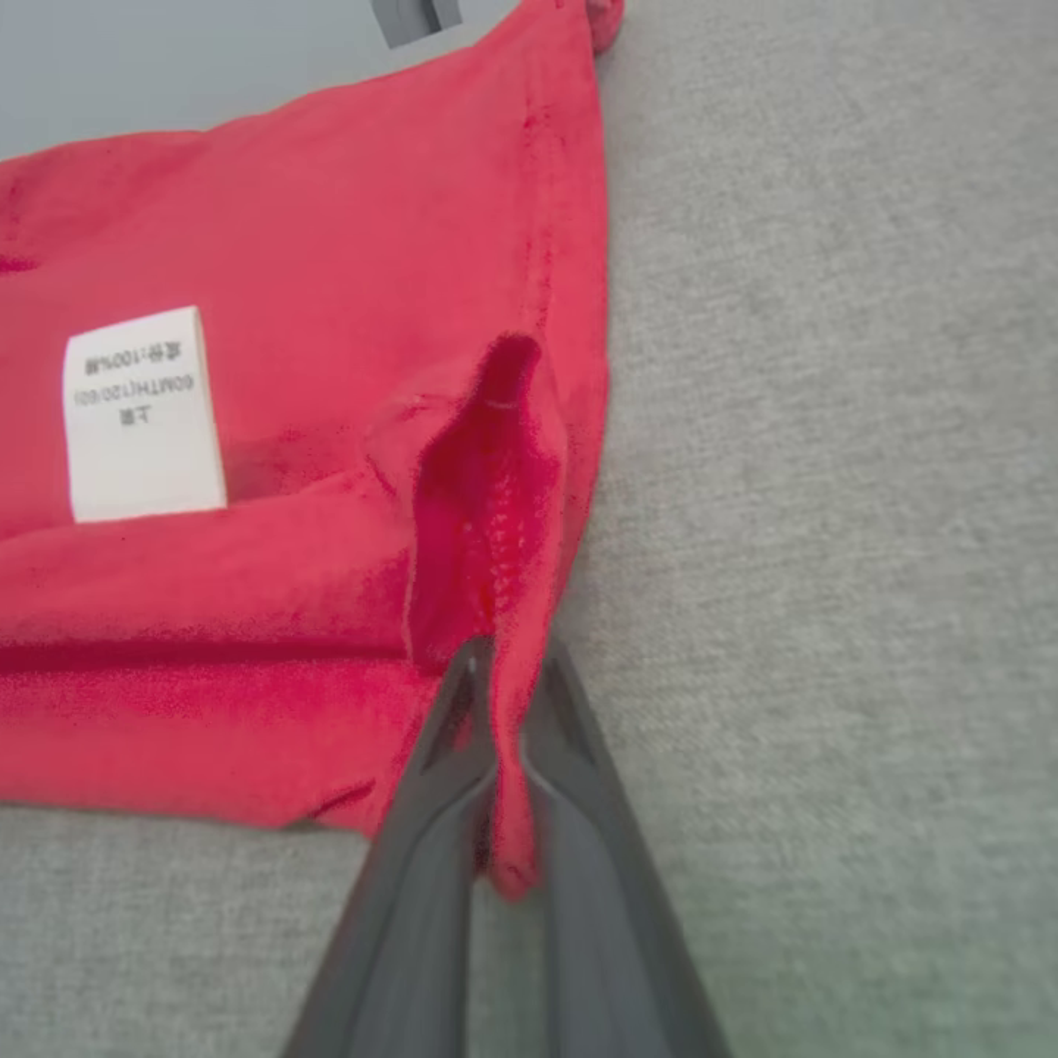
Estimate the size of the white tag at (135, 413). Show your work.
True span: about 3.1 cm
Edges: (123, 322), (150, 513)
Span in pixels = sqrt((150 - 123)^2 + (513 - 322)^2) = 193 px
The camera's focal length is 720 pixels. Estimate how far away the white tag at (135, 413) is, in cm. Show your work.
Depth = focal length * true span / span in pixels = 720 * 3.1 / 193 = 11.6 cm
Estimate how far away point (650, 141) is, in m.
0.168
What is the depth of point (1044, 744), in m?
0.080
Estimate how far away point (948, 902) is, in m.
0.076
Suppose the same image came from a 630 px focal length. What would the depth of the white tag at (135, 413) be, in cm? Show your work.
Depth = focal length * true span / span in pixels = 630 * 3.1 / 193 = 10.1 cm
